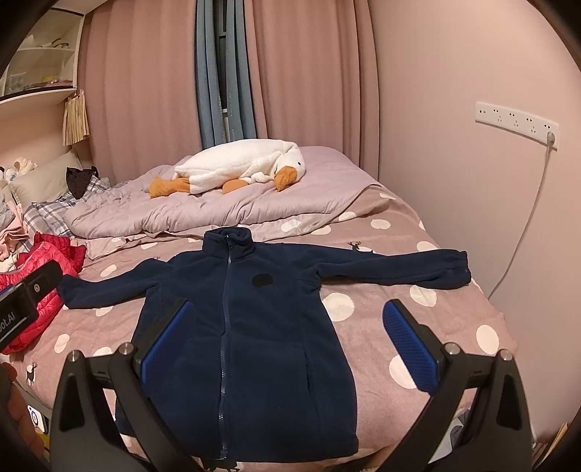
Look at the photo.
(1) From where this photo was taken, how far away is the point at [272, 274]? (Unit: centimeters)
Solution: 49.9 centimeters.
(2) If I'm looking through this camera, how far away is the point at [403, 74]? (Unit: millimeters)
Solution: 926 millimeters.
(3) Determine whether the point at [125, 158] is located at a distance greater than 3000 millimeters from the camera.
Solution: No.
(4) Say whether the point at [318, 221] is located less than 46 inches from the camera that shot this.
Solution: Yes.
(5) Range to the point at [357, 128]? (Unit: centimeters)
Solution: 137.6 centimeters.
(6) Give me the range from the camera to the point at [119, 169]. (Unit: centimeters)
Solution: 128.1 centimeters.
